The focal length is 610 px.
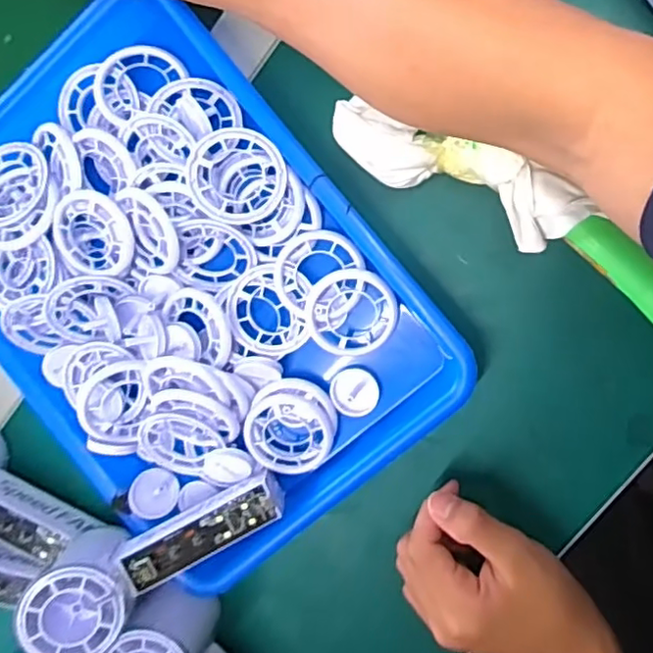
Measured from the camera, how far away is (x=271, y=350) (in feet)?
1.360

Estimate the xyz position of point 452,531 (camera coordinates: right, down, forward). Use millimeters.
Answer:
(76, 116, 372)

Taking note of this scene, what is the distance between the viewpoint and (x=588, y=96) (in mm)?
210

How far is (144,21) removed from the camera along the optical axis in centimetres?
39.1

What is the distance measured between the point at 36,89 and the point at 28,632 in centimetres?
32.3

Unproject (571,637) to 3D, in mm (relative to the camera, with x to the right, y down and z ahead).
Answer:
(143, 176, 366)

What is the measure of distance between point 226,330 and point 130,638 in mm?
192

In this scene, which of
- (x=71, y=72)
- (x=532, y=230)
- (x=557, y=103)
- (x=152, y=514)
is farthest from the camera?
(x=152, y=514)

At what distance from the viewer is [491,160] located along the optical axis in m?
0.311

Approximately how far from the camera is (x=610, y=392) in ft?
1.205

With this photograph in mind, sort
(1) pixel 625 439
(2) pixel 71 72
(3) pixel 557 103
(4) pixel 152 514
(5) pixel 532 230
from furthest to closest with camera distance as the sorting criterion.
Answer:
(4) pixel 152 514, (2) pixel 71 72, (1) pixel 625 439, (5) pixel 532 230, (3) pixel 557 103

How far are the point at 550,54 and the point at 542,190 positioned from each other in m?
0.096

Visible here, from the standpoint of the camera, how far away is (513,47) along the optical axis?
222mm

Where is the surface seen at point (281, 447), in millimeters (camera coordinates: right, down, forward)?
(-25, 76, 433)

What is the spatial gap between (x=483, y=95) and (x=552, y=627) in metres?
0.303

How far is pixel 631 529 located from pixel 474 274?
36.3 centimetres

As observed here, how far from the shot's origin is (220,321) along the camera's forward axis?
0.409m

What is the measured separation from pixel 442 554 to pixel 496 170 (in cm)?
22.2

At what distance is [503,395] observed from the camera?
0.387 m

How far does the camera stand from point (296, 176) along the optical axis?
0.384m

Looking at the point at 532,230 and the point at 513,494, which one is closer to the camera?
the point at 532,230

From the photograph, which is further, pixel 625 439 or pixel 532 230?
pixel 625 439

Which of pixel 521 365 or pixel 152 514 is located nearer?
pixel 521 365
